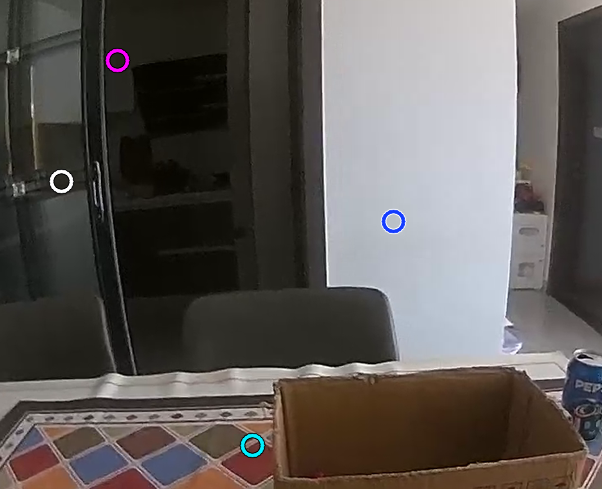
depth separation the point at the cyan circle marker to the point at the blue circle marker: 0.92 metres.
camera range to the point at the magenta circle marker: 1.83 metres.
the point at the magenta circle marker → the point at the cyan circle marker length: 1.73 metres.
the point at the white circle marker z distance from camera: 1.64 metres.
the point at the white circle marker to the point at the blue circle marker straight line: 1.14 metres.
